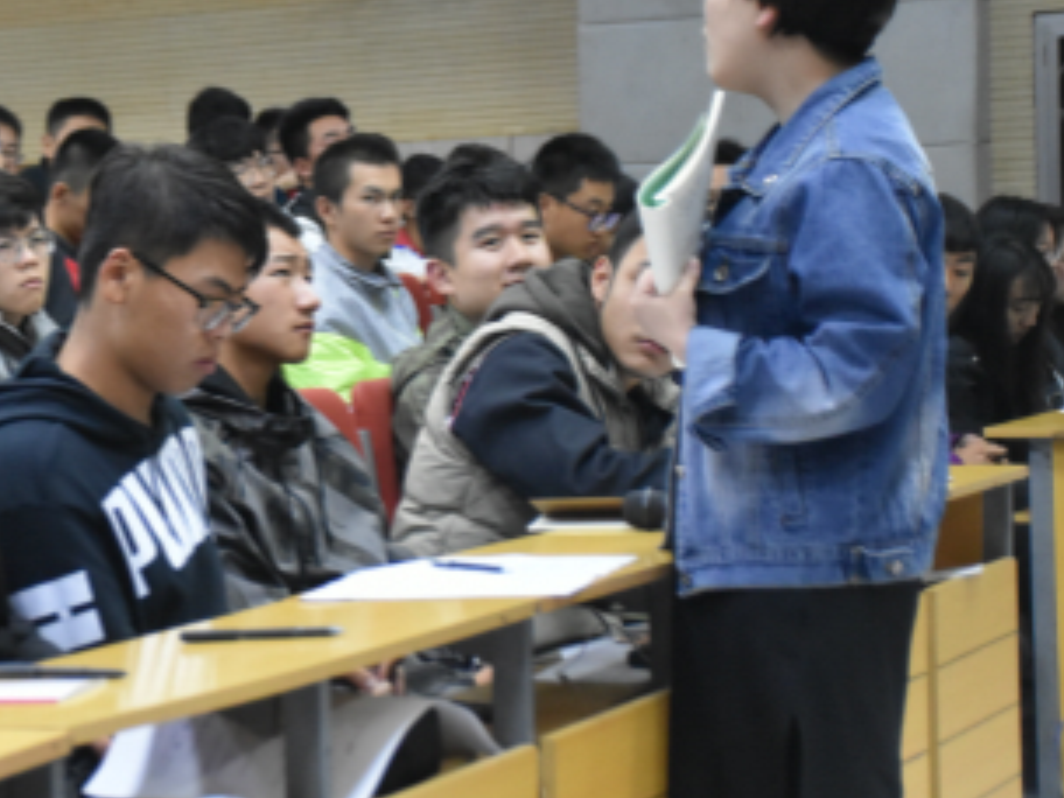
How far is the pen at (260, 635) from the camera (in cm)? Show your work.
Opposite edges: (179, 635), (339, 632)
Real size parallel to the image plane ≈ 15.9 cm
Size in the image = √((339 - 179)² + (635 - 632)²) = 160 px
Focal length ≈ 3230 px
Depth = focal length · real size / size in the image = 3230 · 15.9 / 160 = 321.0 cm
